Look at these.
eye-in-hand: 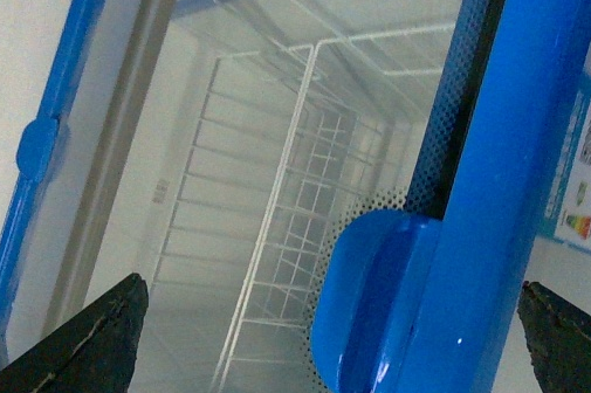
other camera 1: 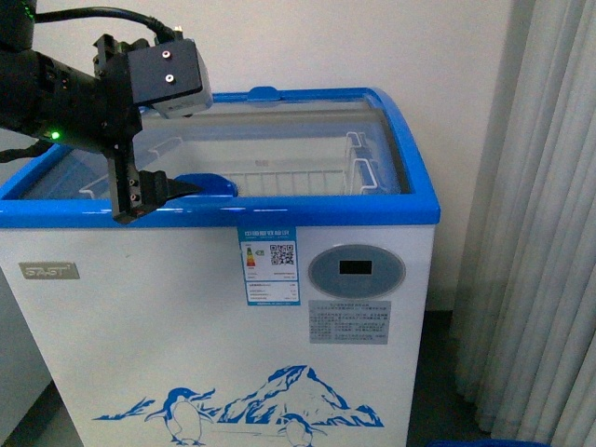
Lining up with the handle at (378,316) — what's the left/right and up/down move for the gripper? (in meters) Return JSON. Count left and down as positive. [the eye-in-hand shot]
{"left_m": -0.024, "down_m": 0.056}
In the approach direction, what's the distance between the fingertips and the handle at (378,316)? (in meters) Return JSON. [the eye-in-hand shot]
{"answer_m": 0.049}
